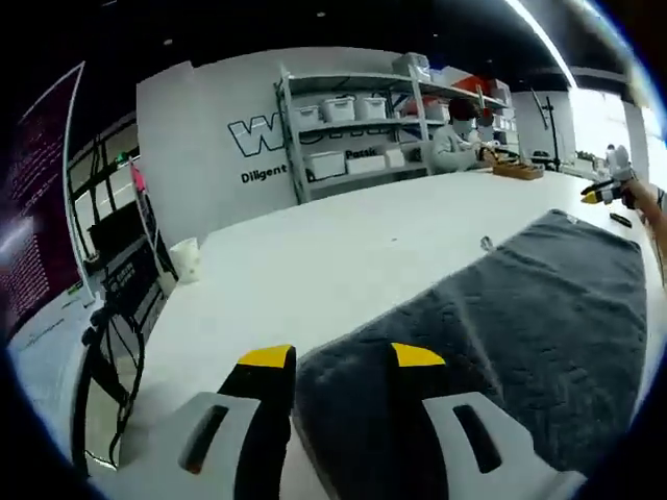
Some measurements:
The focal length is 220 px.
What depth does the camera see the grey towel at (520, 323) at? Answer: 16 cm
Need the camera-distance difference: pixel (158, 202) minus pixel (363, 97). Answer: -66 cm
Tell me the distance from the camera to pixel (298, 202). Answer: 258 cm
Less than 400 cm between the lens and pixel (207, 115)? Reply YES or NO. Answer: YES
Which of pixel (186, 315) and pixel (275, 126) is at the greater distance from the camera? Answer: pixel (275, 126)
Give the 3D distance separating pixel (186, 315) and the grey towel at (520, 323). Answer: 47 cm
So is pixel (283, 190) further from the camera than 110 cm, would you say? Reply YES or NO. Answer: YES
